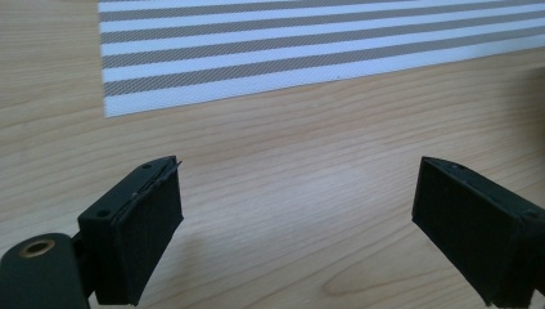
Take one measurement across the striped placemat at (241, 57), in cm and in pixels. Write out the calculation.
Physical span ≈ 28.0 cm
Edges: (102, 57), (477, 57)
Span in the image = 477 - 102 = 375 px
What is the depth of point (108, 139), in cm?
14.0
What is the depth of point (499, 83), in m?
0.22
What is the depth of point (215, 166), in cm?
14.1
